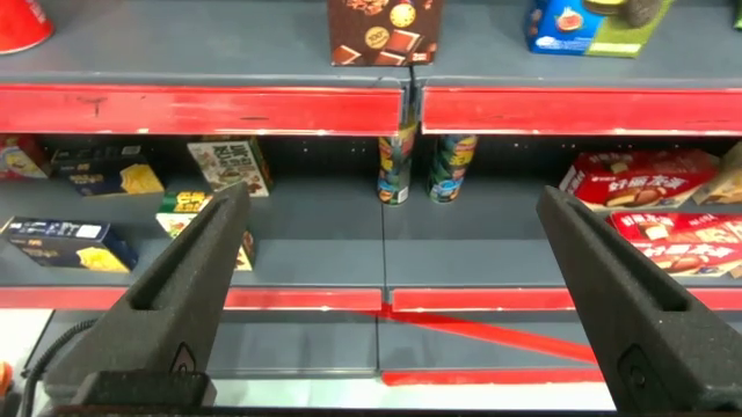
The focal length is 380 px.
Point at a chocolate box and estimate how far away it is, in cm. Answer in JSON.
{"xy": [383, 29], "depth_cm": 30.9}
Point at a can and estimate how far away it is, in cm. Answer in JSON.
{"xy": [455, 145], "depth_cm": 61.5}
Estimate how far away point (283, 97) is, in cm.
32.6
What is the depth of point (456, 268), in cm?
63.6
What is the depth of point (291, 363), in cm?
89.9
